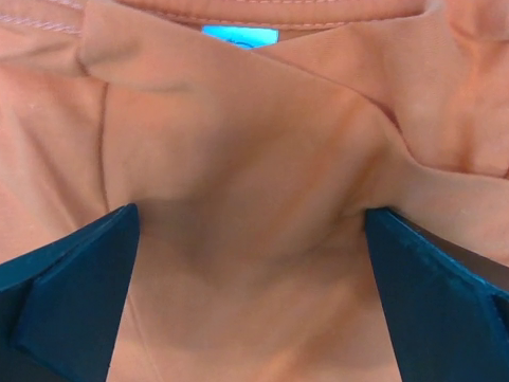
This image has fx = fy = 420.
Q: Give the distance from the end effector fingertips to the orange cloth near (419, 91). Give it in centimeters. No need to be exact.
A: About 7 centimeters.
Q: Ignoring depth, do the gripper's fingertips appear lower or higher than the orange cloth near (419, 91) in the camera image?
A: Lower.
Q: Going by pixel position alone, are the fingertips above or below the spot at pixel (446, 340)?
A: Above.
